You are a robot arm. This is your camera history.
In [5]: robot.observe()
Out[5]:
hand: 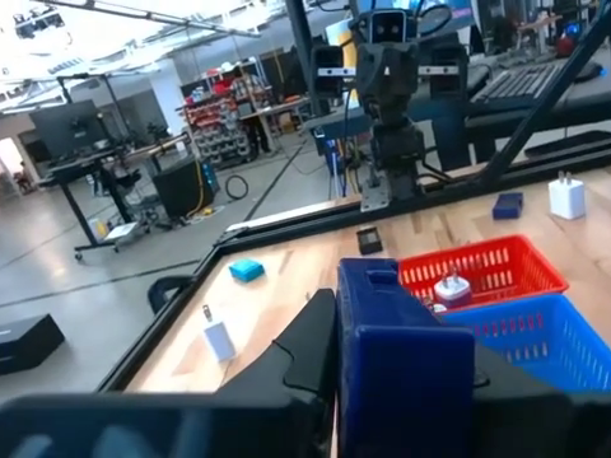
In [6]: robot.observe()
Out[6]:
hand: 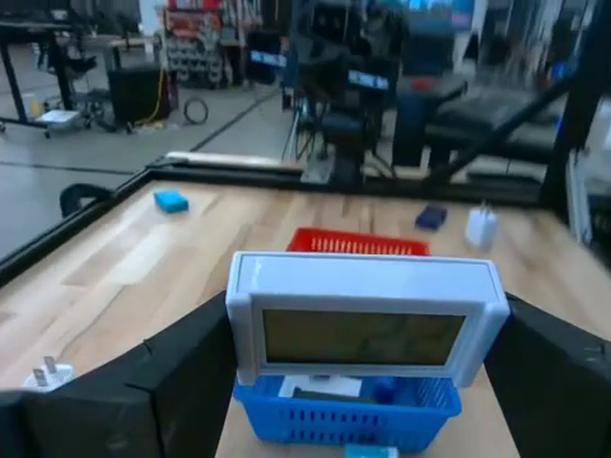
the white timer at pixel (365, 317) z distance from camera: 0.09 m
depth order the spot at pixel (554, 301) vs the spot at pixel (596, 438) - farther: the spot at pixel (554, 301)
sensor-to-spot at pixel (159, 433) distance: 0.06 m
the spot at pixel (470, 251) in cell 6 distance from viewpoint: 0.57 m
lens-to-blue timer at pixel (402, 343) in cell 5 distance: 0.06 m
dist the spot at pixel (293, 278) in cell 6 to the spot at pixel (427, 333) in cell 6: 0.03 m
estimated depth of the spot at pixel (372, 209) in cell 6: 0.68 m
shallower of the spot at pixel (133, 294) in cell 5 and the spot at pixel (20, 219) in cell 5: the spot at pixel (133, 294) in cell 5
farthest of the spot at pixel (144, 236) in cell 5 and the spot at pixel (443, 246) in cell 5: the spot at pixel (144, 236) in cell 5
